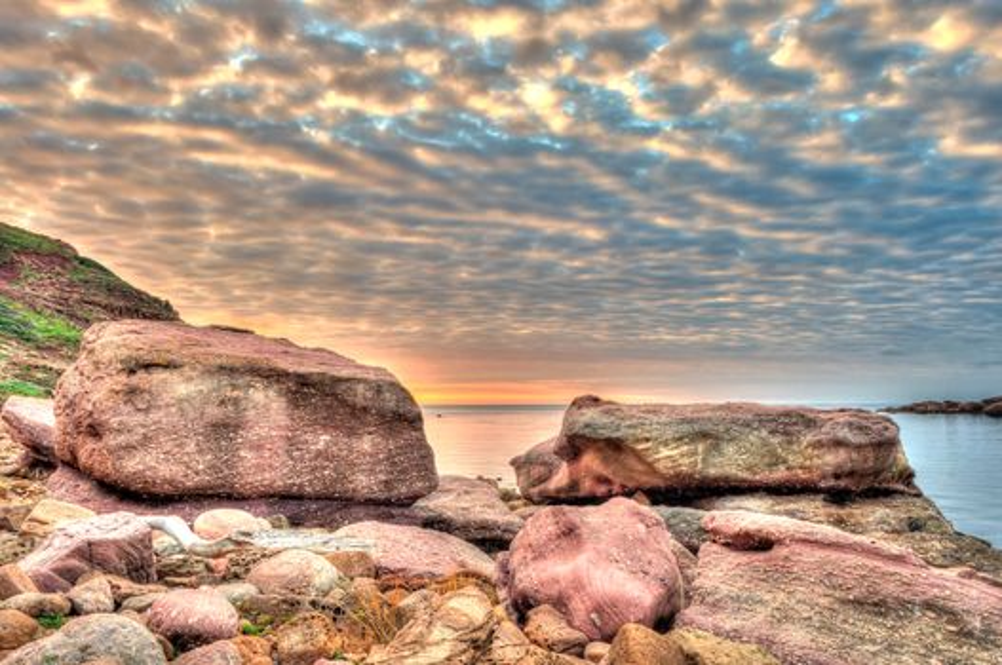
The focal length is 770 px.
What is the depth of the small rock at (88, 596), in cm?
590.4
